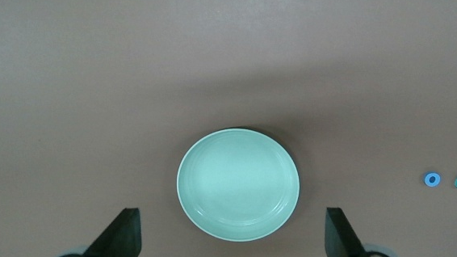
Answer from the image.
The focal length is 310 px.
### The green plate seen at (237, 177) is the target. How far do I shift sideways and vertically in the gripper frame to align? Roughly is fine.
2 cm to the left and 11 cm down

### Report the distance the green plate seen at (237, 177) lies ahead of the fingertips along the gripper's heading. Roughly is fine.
35 cm

